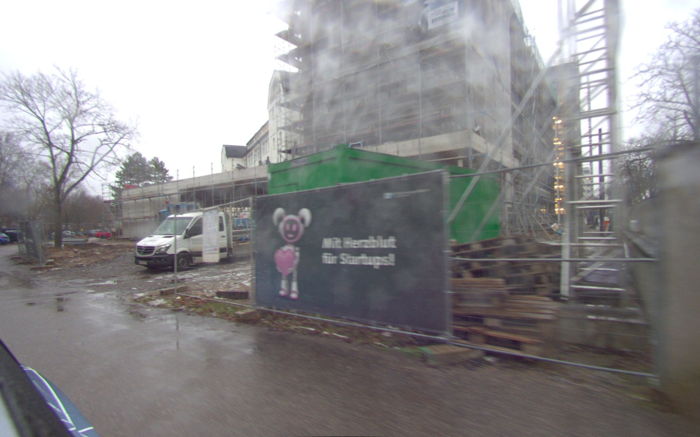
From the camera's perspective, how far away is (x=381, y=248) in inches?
175

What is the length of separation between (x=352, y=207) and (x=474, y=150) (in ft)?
54.1

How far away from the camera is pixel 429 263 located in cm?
403

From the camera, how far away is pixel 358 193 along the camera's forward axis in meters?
4.74

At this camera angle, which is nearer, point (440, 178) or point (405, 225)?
point (405, 225)

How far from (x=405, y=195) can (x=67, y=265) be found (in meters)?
18.0

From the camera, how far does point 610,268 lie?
5.75 meters

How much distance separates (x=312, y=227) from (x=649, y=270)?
492 centimetres

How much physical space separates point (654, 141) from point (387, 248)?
82.0ft

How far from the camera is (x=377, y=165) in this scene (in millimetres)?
6848

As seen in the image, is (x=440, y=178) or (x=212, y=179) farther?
(x=212, y=179)

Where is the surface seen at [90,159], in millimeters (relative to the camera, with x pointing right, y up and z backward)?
(-16634, 3687, -23844)

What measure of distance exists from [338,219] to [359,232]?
1.26 ft

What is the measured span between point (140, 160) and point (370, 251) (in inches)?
3469

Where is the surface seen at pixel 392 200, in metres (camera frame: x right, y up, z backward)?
(0.58, 0.20, -4.37)

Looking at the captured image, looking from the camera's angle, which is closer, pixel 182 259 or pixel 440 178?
pixel 440 178

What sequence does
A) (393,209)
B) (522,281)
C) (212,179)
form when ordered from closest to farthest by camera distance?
(393,209), (522,281), (212,179)

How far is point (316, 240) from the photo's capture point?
5.18 m

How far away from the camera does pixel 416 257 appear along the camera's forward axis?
4114mm

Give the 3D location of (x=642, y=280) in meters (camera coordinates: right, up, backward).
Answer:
(5.02, -1.04, -6.12)

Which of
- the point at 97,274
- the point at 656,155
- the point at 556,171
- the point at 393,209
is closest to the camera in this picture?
the point at 393,209

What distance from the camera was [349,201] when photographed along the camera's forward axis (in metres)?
4.83

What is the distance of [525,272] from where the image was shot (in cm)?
553
